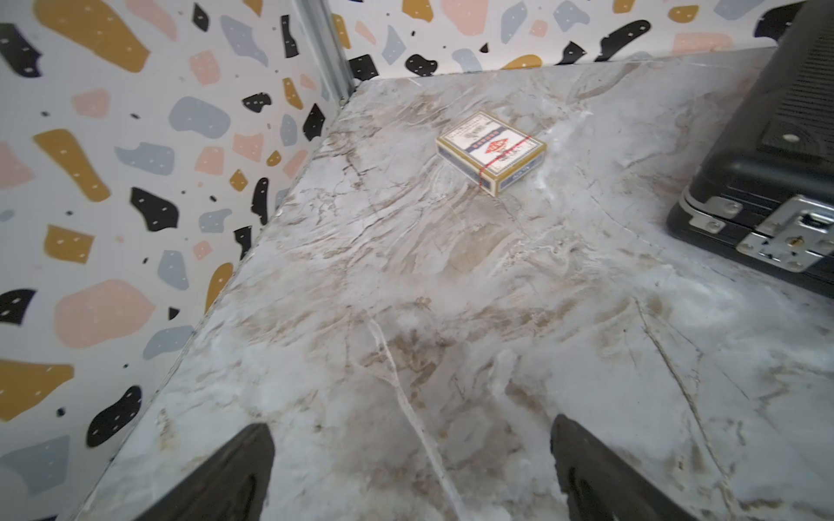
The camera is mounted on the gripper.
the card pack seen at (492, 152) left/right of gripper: right
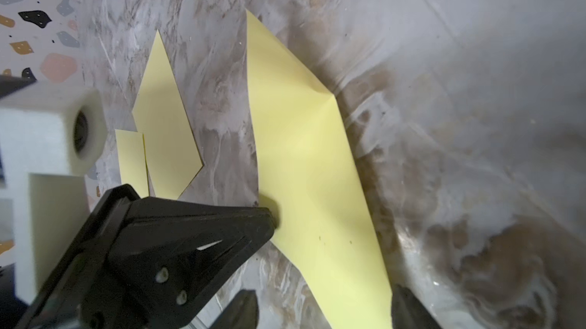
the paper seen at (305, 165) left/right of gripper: left
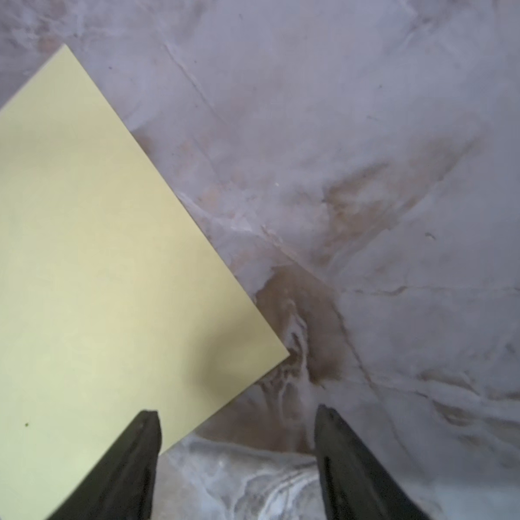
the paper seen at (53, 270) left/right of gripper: left
